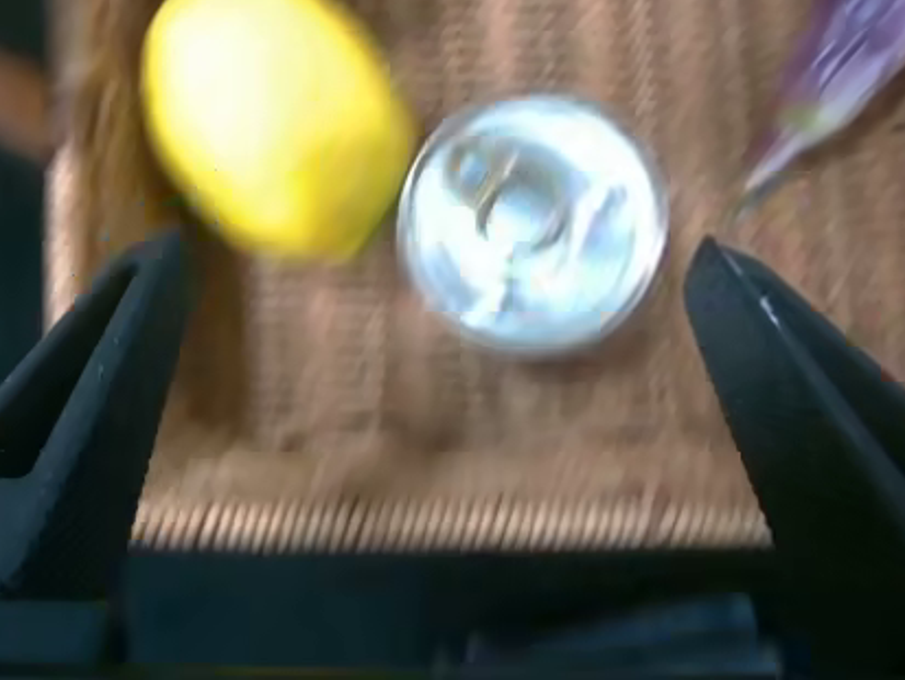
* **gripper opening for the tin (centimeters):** 7
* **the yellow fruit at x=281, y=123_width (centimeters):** 7
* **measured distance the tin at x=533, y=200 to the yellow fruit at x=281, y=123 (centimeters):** 7
